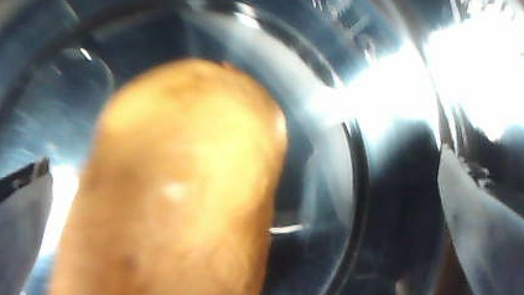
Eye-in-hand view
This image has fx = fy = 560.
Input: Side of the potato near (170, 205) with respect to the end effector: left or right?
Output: It's left for the potato near (170, 205).
